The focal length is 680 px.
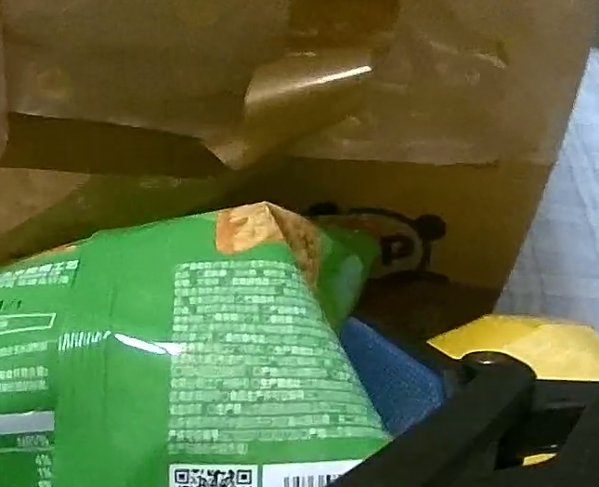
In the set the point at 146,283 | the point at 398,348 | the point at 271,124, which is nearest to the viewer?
the point at 398,348

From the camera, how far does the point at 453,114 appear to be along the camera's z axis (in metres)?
0.193

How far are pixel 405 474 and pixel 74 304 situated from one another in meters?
0.090

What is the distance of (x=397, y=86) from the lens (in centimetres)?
18.7

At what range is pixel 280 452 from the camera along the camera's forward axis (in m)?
0.123

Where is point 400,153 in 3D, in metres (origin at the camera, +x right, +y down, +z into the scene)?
(0.030, -0.025, 0.202)

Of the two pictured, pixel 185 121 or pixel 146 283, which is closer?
pixel 146 283

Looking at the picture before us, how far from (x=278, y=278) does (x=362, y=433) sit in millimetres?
39

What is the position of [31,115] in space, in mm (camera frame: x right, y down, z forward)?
(-79, -38, 193)

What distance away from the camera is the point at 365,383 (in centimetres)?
12.8

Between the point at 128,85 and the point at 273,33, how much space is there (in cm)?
4.4

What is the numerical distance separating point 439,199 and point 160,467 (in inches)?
5.07

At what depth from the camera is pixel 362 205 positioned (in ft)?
0.711

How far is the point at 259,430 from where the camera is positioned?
0.125 metres

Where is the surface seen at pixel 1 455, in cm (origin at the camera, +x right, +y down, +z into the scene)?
(-5.3, 4.1, 11.6)

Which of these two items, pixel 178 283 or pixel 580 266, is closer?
pixel 178 283

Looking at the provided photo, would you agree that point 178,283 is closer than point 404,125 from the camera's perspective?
Yes

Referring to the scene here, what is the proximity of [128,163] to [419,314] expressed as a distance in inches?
4.68

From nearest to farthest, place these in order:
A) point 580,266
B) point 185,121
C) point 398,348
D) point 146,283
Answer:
point 398,348
point 146,283
point 185,121
point 580,266

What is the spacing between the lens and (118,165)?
19.7 centimetres

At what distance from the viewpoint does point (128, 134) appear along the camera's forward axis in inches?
7.71

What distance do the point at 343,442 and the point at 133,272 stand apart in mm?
57

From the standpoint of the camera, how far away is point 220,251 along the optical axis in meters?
0.152
